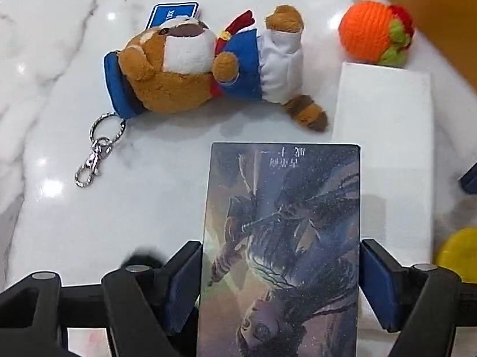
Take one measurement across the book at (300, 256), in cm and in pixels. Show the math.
Actual span ~ 4.6 cm
Edge pixels: (202, 253), (358, 258)
Apparent span = sqrt((358 - 202)**2 + (258 - 253)**2) = 156 px
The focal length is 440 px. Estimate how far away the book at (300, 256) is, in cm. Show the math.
Distance = focal length * actual span / apparent span = 440 * 4.6 / 156 = 13.0 cm
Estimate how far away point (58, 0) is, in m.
0.348
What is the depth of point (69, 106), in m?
0.283
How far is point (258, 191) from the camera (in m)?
0.133
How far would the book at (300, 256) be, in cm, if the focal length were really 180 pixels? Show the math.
Distance = focal length * actual span / apparent span = 180 * 4.6 / 156 = 5.3 cm
